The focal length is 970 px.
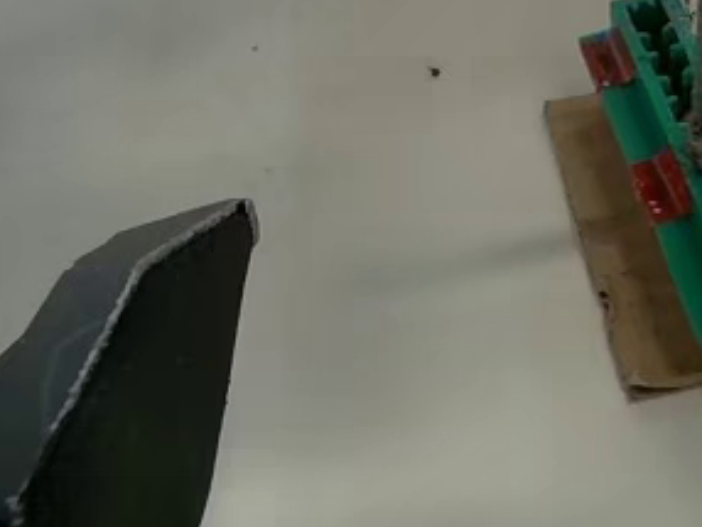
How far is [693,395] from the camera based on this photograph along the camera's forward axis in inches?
4.07

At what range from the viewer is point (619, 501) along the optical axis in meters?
0.10

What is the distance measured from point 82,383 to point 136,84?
8.5 centimetres

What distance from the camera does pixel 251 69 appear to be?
14.2cm

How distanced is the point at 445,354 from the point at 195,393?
33 mm

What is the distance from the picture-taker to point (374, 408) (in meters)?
0.11

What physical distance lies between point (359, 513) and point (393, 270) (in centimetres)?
2.9

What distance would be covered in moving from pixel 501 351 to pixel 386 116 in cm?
3.9

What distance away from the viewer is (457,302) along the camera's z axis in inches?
4.57

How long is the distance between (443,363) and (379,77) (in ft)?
0.15

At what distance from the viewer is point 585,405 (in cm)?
10.6

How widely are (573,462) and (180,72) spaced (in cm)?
8.1

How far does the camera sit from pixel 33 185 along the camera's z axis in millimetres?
141

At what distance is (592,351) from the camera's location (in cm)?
10.9

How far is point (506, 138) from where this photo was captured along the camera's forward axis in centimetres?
12.6

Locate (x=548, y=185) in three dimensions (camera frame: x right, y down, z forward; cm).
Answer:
(2.5, -1.0, 12.1)

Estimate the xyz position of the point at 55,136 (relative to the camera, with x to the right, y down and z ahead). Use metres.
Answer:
(-0.041, -0.018, 0.145)

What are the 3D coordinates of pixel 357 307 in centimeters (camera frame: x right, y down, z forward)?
(0.1, 0.5, 11.9)
